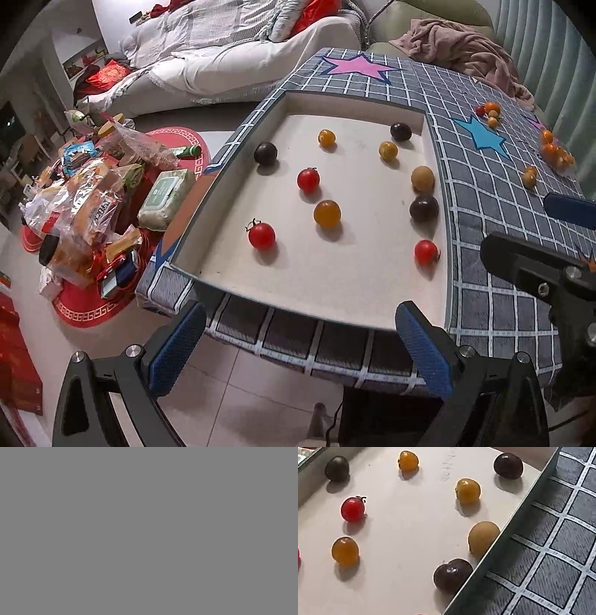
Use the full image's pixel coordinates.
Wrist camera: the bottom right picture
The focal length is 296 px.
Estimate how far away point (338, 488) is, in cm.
28.4
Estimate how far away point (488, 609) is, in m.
0.212
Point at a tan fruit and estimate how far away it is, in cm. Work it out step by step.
Location: (483, 533)
Edges: (470, 552), (492, 522)
Span in the image = √((492 − 470)² + (552 − 522)²) = 37 px
Physical span ≈ 2.9 cm
Depth = focal length × physical span ÷ span in the image = 296 × 2.9 ÷ 37 = 23.2 cm
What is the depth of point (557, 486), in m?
0.270
